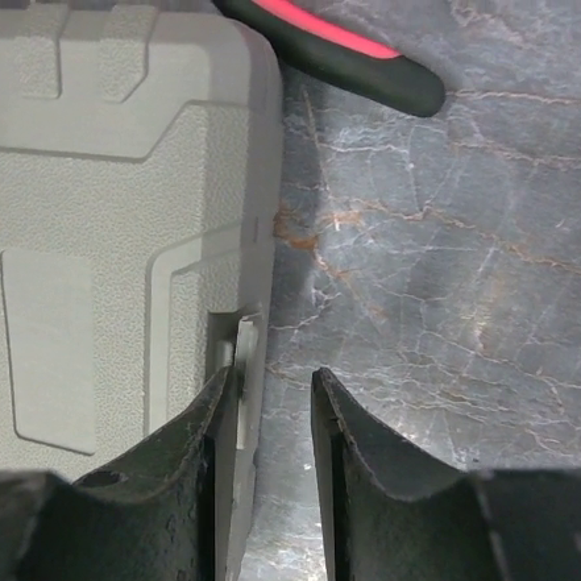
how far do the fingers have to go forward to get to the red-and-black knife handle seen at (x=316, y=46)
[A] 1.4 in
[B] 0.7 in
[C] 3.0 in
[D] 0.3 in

C

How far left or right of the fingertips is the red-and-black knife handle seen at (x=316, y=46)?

right: 0.5 in

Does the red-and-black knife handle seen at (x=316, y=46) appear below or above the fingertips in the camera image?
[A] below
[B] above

B

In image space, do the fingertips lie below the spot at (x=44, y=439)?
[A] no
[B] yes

A

